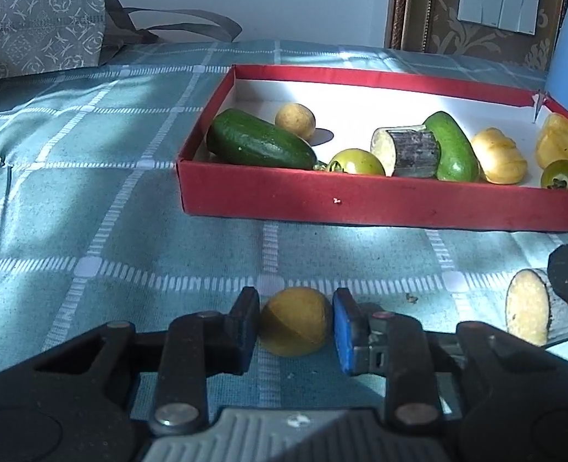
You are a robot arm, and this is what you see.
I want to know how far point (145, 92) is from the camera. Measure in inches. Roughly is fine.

15 in

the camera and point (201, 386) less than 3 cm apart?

No

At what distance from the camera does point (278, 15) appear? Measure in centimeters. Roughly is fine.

65 cm

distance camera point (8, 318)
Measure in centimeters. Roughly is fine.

15 cm

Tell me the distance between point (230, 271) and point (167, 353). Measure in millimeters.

110 mm

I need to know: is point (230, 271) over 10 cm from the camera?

Yes

